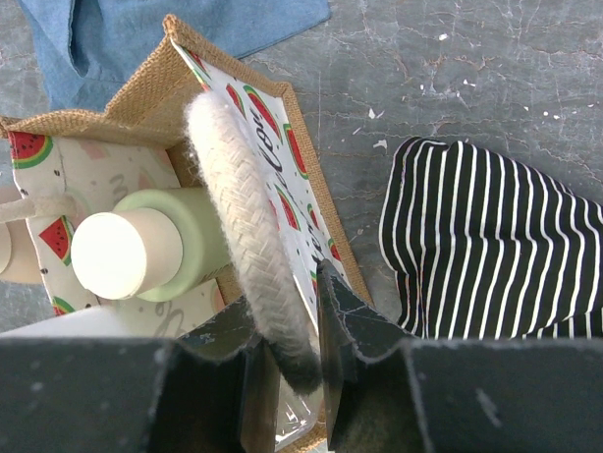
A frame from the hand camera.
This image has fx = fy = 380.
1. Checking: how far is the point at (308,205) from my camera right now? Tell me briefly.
Roughly 282 mm.
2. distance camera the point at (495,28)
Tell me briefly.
Around 276 mm.
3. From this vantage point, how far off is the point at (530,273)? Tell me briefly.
About 240 mm.
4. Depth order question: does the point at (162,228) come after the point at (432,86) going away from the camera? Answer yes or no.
No.
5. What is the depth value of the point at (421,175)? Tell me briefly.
About 254 mm from the camera.
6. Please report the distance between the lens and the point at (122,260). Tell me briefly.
About 195 mm from the camera.
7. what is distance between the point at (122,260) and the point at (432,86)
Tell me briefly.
Approximately 248 mm.
